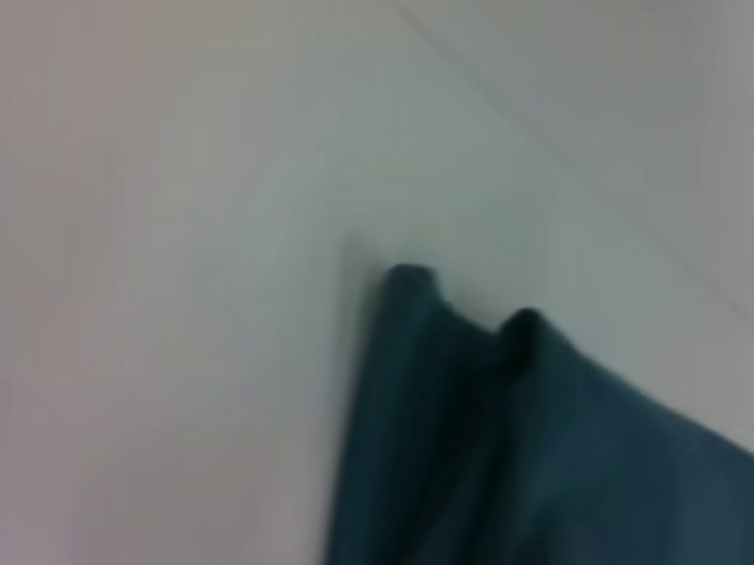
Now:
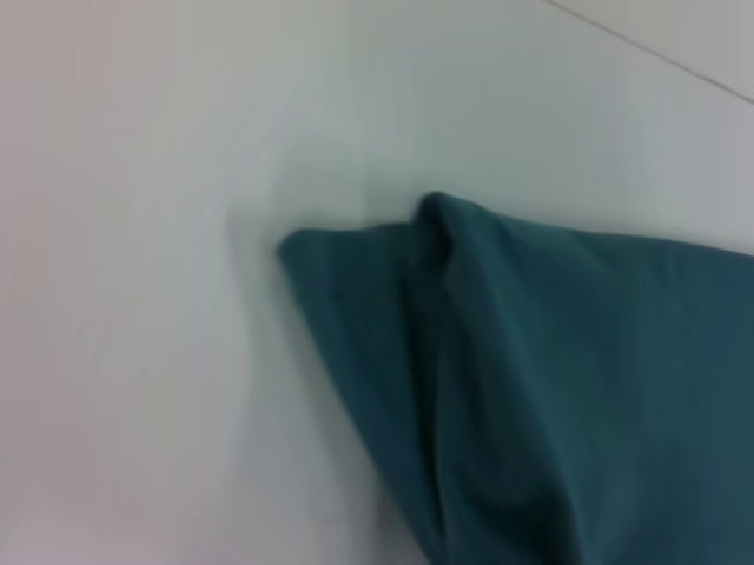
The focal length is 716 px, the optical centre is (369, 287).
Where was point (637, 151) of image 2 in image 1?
[663, 347]
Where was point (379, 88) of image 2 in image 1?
[462, 218]
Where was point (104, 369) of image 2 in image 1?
[175, 386]
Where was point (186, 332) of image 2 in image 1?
[258, 376]
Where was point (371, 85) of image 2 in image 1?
[455, 213]
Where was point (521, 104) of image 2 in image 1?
[573, 272]
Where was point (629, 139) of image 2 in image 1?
[657, 334]
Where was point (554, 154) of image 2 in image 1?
[595, 325]
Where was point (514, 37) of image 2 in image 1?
[573, 216]
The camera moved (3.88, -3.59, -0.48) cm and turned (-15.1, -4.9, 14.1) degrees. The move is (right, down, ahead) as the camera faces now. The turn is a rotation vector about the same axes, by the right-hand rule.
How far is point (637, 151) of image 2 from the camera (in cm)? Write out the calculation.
Same point in image 1: (663, 347)
Lens distortion: small
Corrected for the turn = (663, 347) rotated by (15.1, 4.9, -14.1) degrees = (728, 70)
Shift in x = 728 - 637 = 91 px
Pixels from centre = 728 - 369 = 359 px
Depth = (focal length * move right - pixels from centre * move ahead) / shift = (716 * 3.88 - 359 * (-0.48)) / 91 = (2778.08 - (-172.32)) / 91 = 2950.4 / 91 = 32.4 cm
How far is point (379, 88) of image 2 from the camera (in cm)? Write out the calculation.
Same point in image 1: (462, 218)
Lens distortion: small
Corrected for the turn = (462, 218) rotated by (15.1, 4.9, -14.1) degrees = (488, -14)
Shift in x = 488 - 379 = 109 px
Pixels from centre = 488 - 369 = 119 px
Depth = (focal length * move right - pixels from centre * move ahead) / shift = (716 * 3.88 - 119 * (-0.48)) / 109 = (2778.08 - (-57.12)) / 109 = 2835.2 / 109 = 26.0 cm
